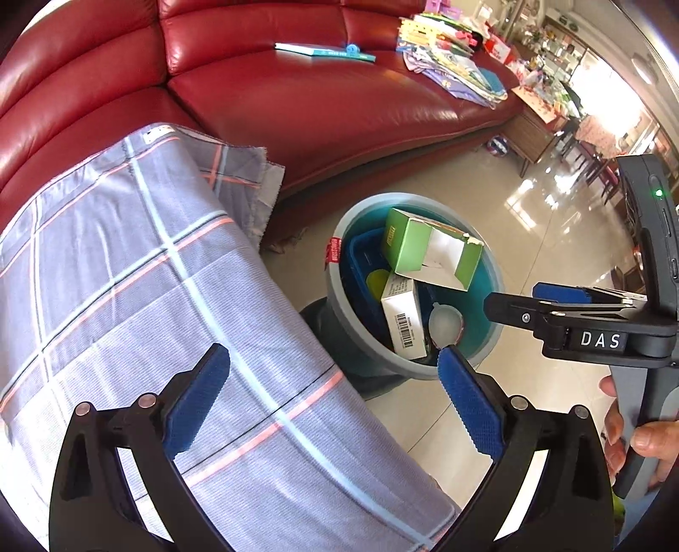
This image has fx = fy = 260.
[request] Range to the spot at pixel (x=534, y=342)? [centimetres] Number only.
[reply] 78.6
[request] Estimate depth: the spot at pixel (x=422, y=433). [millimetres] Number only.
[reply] 585
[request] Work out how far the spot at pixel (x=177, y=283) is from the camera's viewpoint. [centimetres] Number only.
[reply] 16.7
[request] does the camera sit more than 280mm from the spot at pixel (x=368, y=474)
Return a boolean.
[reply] false
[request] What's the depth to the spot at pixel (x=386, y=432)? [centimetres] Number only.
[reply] 14.8
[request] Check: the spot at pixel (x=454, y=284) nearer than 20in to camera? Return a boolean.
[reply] true
